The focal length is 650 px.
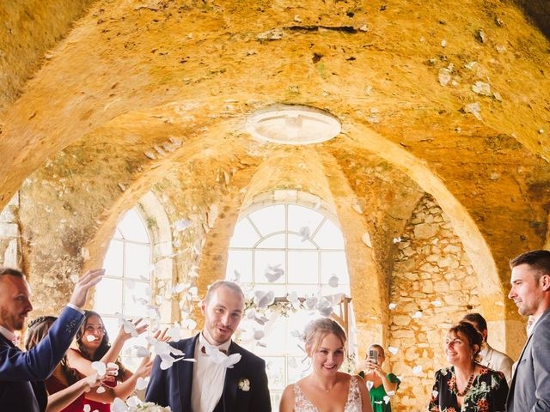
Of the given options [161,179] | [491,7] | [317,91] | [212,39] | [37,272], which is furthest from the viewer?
[161,179]

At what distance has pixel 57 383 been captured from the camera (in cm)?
403

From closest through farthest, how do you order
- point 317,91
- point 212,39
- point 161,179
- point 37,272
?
point 212,39 < point 317,91 < point 37,272 < point 161,179

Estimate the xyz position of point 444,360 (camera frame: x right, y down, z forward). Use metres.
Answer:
(2.30, 2.10, 8.86)

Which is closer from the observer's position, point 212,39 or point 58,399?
point 58,399

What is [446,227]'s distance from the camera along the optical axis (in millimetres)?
9250

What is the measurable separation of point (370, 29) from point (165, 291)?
5825mm

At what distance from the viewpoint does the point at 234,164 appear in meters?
8.76

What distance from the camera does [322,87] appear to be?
225 inches

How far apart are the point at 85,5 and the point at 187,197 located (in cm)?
561

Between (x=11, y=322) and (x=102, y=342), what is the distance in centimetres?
155

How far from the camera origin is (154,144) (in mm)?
7395

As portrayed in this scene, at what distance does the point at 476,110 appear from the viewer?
4918 mm

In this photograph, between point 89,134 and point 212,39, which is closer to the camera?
point 212,39

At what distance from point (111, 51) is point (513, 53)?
2546 millimetres

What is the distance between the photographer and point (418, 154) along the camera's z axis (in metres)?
7.14

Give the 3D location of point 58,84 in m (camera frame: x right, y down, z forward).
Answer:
(-1.33, -0.75, 4.02)

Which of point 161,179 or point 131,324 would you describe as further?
point 161,179

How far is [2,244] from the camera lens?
680 centimetres

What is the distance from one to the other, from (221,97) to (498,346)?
3950 millimetres

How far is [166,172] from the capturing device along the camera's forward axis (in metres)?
8.11

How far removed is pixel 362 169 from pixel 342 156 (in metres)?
0.37

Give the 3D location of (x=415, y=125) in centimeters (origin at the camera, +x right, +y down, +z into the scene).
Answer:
(148, -85, 690)
